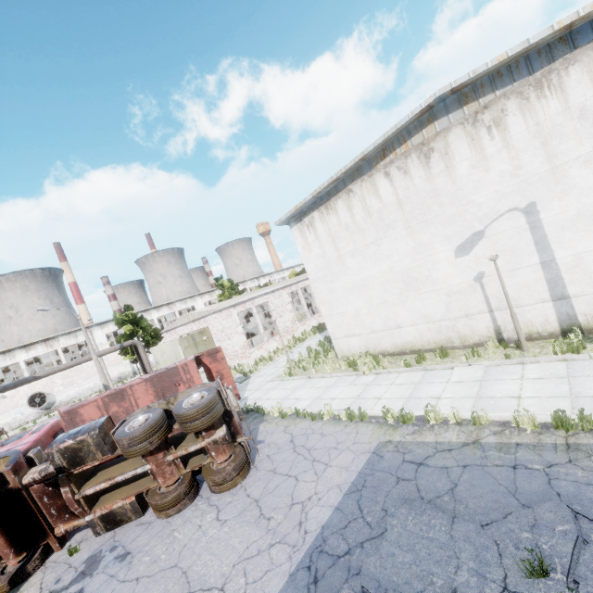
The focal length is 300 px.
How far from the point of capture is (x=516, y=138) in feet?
30.2

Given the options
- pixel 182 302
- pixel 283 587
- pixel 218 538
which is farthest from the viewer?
pixel 182 302

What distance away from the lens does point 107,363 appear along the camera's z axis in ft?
149

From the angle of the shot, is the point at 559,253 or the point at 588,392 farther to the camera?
the point at 559,253

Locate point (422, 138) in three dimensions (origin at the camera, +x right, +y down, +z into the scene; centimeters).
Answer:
(457, -575, 1079)

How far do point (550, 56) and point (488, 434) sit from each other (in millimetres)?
10357

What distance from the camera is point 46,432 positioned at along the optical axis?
9.62 metres

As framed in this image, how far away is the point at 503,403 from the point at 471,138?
8.36m

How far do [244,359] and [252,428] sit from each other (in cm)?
1197

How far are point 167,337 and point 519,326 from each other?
3009 cm

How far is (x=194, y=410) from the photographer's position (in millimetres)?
7719

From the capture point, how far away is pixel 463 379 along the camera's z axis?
9.46m

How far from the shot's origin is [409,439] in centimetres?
756

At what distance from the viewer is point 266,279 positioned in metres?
73.2

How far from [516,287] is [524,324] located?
135cm

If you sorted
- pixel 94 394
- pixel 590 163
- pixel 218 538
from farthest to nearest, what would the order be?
pixel 94 394 → pixel 590 163 → pixel 218 538

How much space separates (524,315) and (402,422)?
6.03 metres

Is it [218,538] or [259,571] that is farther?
[218,538]

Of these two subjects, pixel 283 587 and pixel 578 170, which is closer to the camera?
pixel 283 587

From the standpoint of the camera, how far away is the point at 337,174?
12547mm

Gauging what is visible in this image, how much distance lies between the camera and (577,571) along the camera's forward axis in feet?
12.4

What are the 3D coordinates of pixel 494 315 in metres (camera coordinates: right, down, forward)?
(7.22, 0.69, 10.82)

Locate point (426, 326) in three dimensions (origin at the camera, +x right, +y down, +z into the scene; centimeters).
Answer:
(548, 127, 1248)
